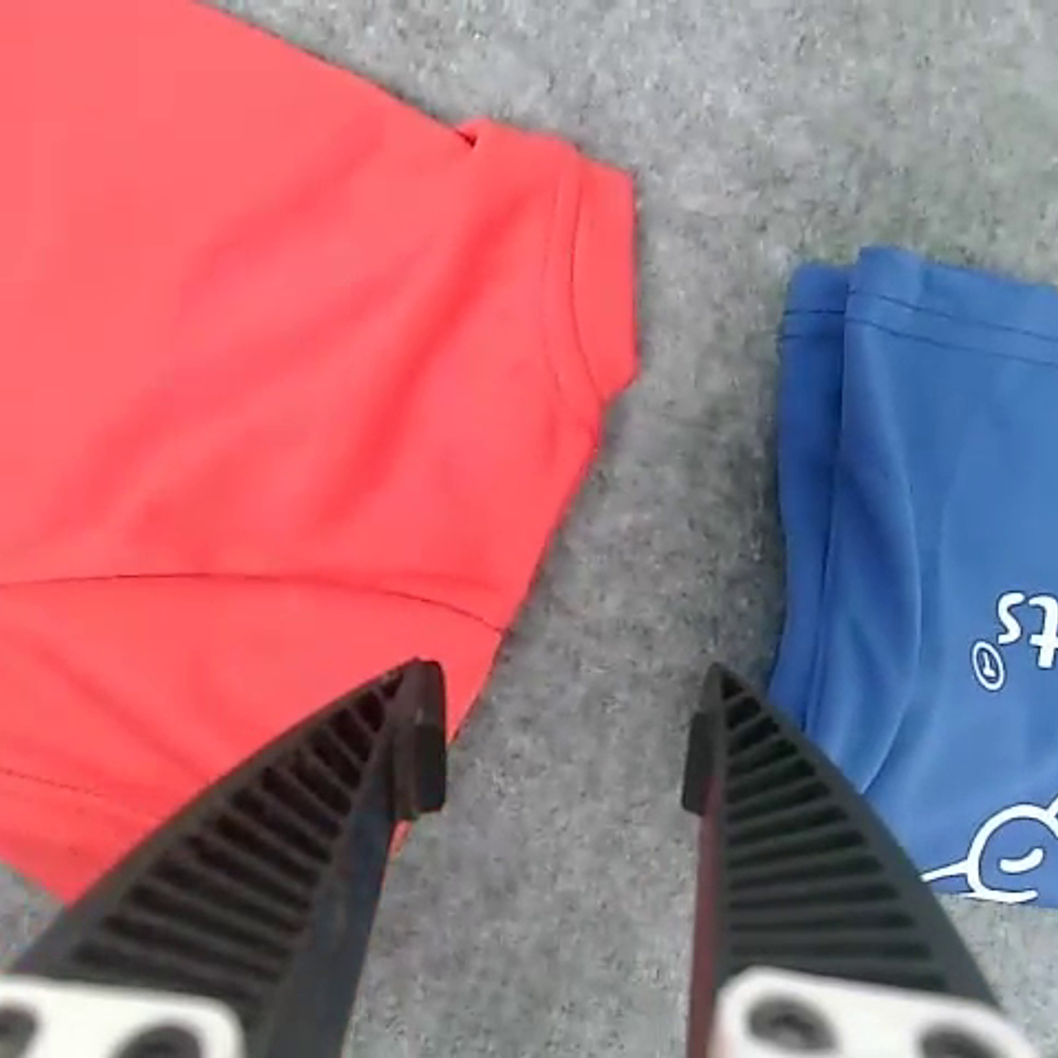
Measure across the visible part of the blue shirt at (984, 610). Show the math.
Real span: about 16.3 cm
Opposite edges: (984, 274), (984, 898)
Span in pixels = 898 - 274 = 624 px
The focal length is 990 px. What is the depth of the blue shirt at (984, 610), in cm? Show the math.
Depth = focal length * real span / span in pixels = 990 * 16.3 / 624 = 25.9 cm
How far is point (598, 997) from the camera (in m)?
0.274
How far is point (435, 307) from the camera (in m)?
0.246
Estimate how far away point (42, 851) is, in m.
0.242
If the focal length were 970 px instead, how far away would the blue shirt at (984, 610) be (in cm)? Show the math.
Depth = focal length * real span / span in pixels = 970 * 16.3 / 624 = 25.3 cm
